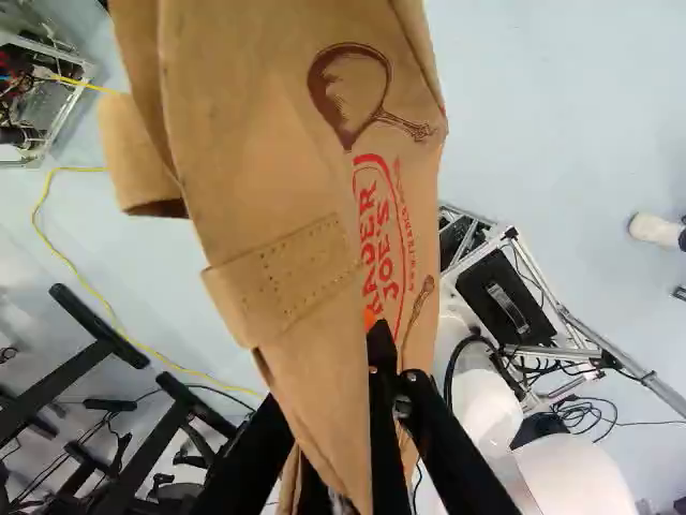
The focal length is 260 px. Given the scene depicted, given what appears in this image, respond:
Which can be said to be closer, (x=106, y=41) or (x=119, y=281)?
(x=106, y=41)

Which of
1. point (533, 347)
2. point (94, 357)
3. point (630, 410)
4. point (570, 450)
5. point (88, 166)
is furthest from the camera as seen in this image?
point (630, 410)

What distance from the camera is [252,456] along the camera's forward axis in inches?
3.55

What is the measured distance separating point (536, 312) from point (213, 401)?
167.7 cm

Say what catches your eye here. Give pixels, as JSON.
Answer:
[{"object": "bag", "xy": [257, 140]}]

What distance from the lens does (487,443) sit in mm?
389

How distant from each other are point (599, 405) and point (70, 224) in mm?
2857

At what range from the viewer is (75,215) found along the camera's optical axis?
1.111 meters

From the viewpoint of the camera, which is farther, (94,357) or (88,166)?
(94,357)

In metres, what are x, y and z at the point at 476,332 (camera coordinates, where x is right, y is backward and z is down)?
(0.312, -0.641, 0.164)

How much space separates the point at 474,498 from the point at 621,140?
146.1cm

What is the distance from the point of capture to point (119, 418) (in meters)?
1.540

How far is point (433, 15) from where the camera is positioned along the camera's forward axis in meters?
0.845

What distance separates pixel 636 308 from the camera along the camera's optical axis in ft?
4.001

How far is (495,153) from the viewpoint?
998 mm

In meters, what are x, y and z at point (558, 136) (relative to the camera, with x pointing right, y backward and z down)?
(0.798, -0.969, -0.502)

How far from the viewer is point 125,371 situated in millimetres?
1420

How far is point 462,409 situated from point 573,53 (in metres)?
1.251
